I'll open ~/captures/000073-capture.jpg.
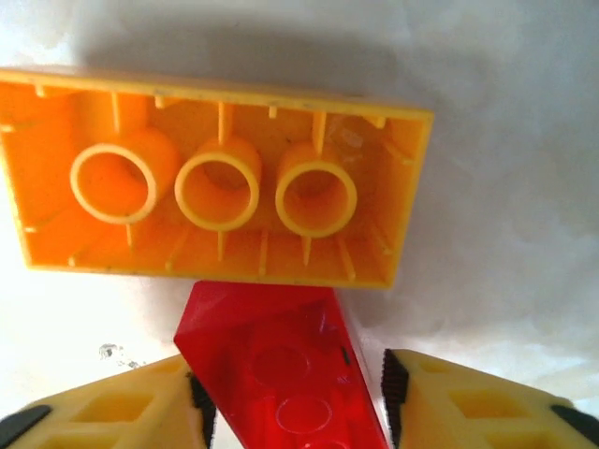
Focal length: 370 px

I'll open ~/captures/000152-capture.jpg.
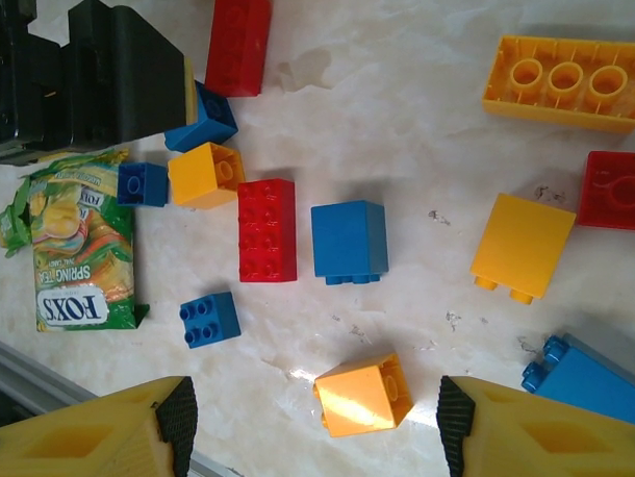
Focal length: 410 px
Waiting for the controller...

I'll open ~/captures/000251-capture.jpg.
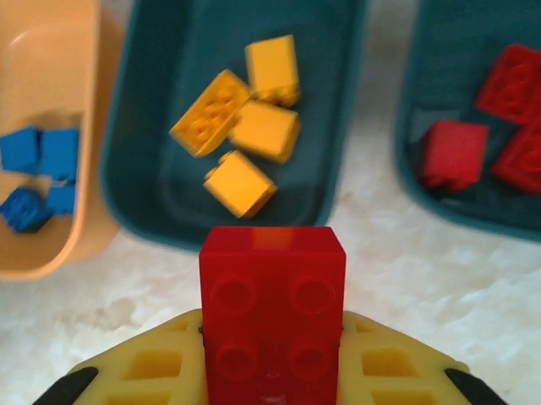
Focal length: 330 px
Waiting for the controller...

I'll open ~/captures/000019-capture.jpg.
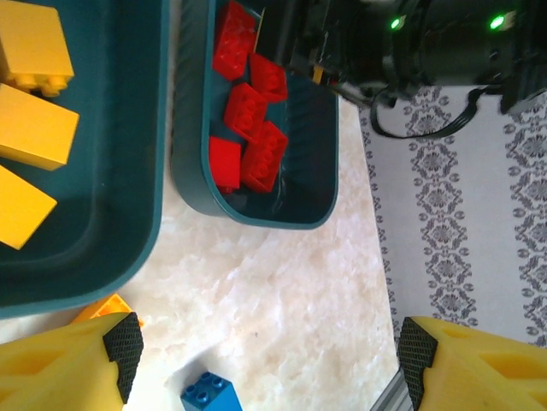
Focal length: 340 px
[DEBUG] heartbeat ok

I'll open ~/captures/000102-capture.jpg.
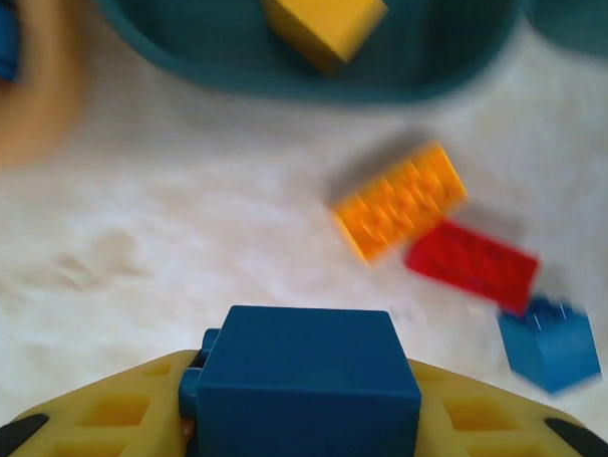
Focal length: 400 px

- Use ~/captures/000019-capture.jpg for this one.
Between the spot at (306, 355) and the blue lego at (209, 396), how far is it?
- Somewhere around 15.9 centimeters.
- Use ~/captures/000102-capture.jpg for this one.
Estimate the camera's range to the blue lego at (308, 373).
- The depth is 7.0 centimeters.
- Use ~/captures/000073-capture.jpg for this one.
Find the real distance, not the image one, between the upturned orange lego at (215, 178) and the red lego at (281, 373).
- I'd say 4.2 centimeters.
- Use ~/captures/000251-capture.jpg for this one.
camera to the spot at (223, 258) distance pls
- Estimated at 6.9 centimeters.
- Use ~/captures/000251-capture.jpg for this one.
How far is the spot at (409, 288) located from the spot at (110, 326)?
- Looks like 25.3 centimeters.
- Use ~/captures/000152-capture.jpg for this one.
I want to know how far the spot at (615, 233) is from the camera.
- 18.6 centimeters, roughly.
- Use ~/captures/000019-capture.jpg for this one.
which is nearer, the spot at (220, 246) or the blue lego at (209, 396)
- Going with the blue lego at (209, 396).
